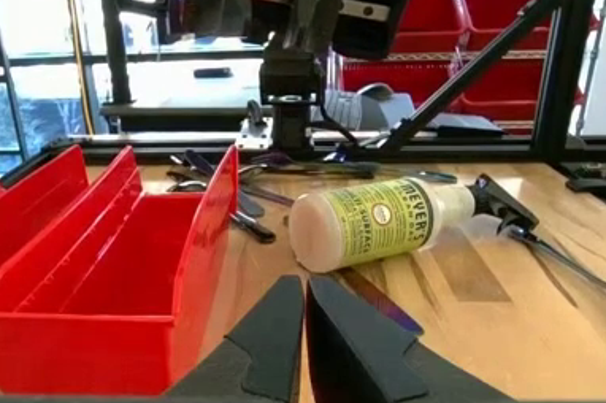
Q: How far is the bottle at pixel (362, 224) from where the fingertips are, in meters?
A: Roughly 0.341 metres.
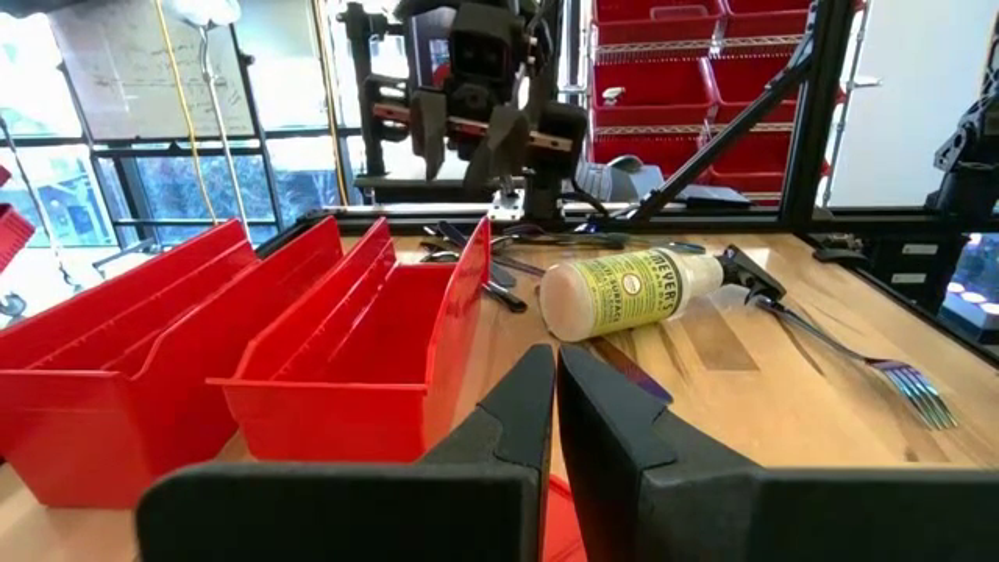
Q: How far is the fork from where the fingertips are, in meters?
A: Roughly 0.396 metres.
